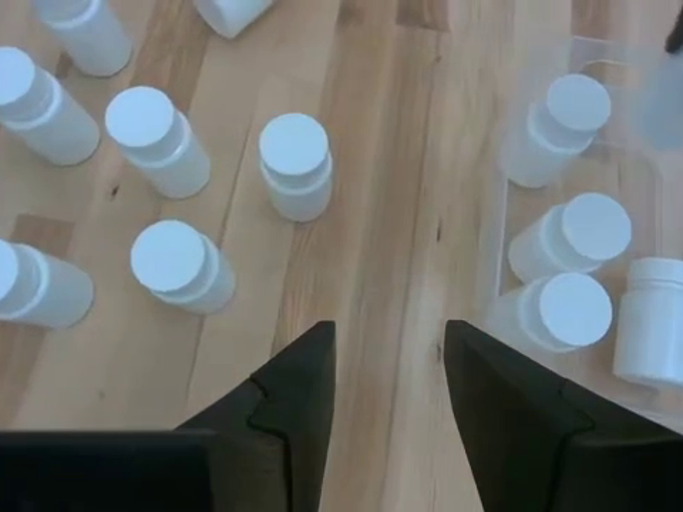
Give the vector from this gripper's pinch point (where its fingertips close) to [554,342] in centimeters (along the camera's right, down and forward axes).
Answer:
(9.1, 2.2, 11.2)

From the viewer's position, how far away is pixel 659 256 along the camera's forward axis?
30.4 cm

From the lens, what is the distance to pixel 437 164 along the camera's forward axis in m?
0.315

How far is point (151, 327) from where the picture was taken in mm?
284

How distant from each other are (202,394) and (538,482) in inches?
9.61

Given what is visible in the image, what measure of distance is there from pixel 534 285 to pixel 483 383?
6.61 inches

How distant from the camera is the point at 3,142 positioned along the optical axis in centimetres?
31.1

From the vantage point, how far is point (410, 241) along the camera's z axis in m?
0.301

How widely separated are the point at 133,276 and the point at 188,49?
0.168m

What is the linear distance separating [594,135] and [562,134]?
0.68 inches

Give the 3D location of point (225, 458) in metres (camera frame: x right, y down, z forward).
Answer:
(-0.010, 0.017, 0.039)

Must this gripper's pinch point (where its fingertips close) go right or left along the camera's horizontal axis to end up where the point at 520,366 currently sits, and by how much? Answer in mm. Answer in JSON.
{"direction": "right", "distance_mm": 19}

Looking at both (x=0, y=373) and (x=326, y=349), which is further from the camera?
(x=0, y=373)

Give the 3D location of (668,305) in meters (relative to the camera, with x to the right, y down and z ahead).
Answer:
(0.183, 0.028, 0.254)

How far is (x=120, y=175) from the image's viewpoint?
30.7cm

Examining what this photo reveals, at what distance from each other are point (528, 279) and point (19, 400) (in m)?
0.311

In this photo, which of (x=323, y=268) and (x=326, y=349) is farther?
(x=323, y=268)

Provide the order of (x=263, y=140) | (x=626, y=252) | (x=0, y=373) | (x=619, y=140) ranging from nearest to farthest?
(x=263, y=140), (x=0, y=373), (x=626, y=252), (x=619, y=140)

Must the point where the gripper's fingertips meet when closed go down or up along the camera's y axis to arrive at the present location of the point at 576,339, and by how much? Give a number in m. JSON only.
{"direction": "down", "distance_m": 0.020}

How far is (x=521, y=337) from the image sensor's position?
0.796ft

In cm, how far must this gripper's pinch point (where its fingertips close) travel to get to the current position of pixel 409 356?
18.2

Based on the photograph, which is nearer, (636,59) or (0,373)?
(0,373)

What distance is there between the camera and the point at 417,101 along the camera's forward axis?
327 millimetres

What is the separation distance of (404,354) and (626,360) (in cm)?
12.5

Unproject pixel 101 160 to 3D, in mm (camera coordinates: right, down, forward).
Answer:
(-160, -64, 310)

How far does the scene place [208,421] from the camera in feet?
0.200

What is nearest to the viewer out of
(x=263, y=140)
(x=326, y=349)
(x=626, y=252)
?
(x=326, y=349)
